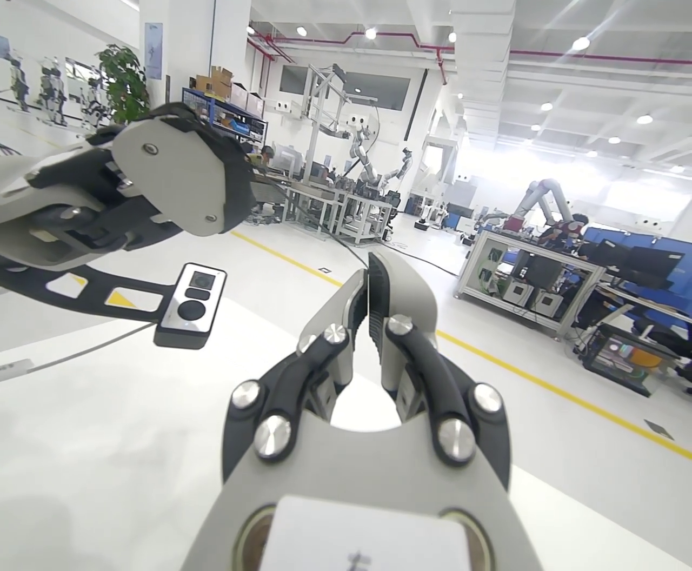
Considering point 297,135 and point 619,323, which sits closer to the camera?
point 619,323

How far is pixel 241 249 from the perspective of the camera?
102.60 inches

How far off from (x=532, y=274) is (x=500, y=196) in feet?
12.394

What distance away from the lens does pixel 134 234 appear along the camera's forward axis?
130 mm

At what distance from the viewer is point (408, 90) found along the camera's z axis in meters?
5.819

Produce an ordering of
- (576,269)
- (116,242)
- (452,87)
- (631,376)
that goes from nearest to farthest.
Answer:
(116,242), (631,376), (576,269), (452,87)

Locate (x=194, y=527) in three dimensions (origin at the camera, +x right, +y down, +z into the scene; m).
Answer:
(-0.166, 0.250, 0.230)

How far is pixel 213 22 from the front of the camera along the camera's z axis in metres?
3.347

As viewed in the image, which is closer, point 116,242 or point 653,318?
point 116,242

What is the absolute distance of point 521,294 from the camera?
282.6 centimetres

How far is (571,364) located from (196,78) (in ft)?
18.897

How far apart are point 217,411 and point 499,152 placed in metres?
7.298

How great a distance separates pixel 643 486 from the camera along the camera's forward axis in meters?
1.248

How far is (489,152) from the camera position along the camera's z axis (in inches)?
236.54

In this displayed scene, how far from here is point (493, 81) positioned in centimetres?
436.0

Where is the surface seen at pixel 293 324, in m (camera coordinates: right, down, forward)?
(-0.517, 0.404, 1.690)

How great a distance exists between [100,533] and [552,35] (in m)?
6.067

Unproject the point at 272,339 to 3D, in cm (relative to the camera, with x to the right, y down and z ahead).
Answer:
(-20.2, 15.5, 51.4)

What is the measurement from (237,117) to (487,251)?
4.354m

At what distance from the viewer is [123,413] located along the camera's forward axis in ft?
0.983

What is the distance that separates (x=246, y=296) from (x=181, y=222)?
1910 millimetres

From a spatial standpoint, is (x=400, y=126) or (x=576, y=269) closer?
(x=576, y=269)

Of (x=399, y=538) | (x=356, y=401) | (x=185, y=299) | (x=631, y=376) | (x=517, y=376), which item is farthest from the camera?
(x=631, y=376)
